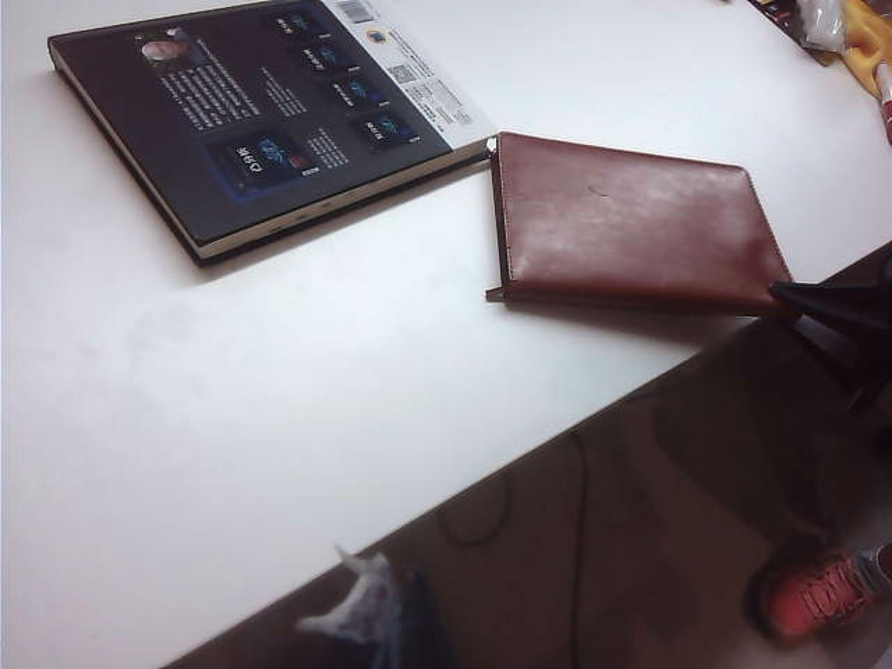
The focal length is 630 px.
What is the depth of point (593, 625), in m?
1.140
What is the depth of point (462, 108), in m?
0.485
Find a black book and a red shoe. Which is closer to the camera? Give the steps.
Black book: at (261, 117), depth ≈ 41.1 cm
Red shoe: at (806, 598), depth ≈ 122.0 cm
Compare the depths: 41.1 < 122.0
Closer to the camera: black book
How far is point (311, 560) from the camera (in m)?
0.311
